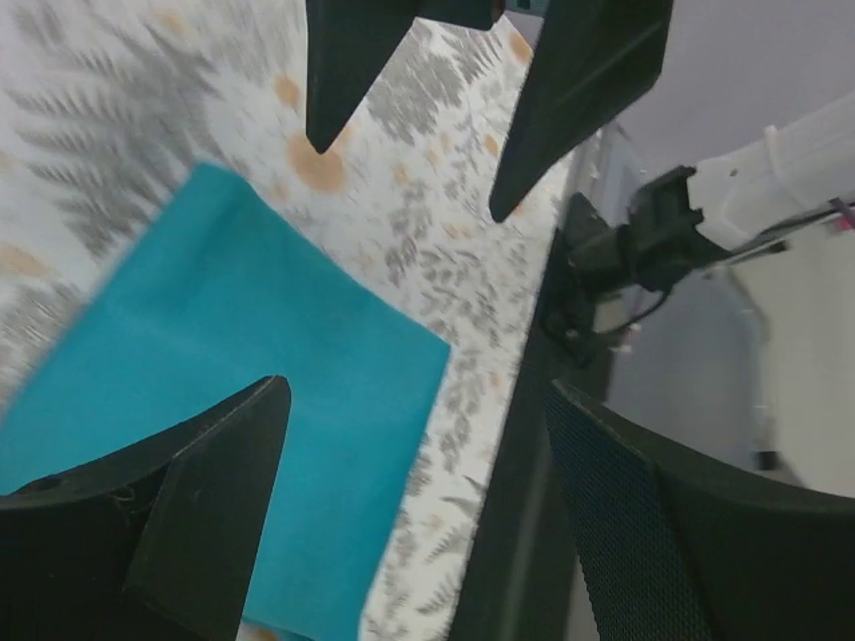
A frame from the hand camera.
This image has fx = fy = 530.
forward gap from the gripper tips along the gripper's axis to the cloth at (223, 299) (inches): 4
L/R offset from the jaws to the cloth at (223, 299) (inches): left 4
